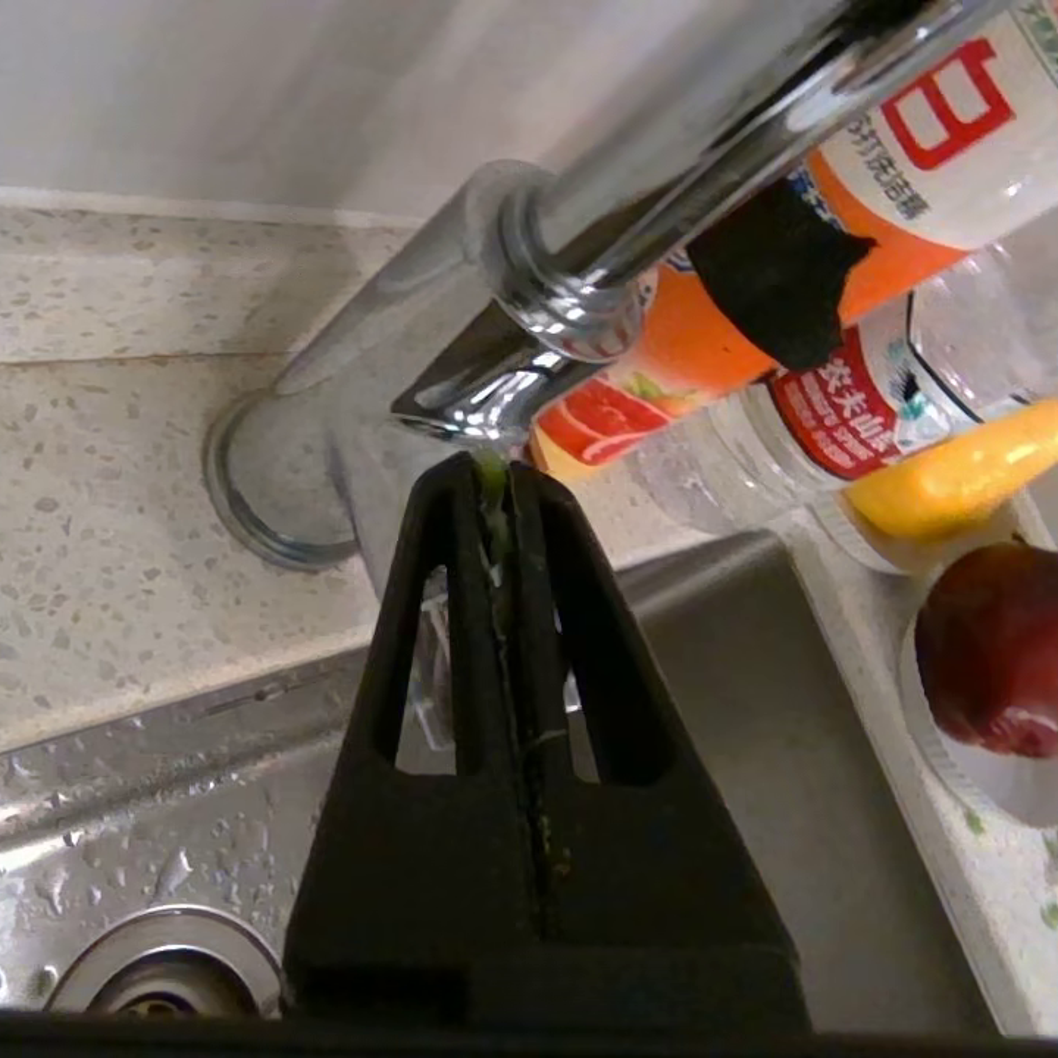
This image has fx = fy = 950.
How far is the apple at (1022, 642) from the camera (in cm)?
37.7
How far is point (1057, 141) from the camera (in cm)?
18.0
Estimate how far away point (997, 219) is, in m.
0.20
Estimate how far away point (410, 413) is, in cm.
19.2
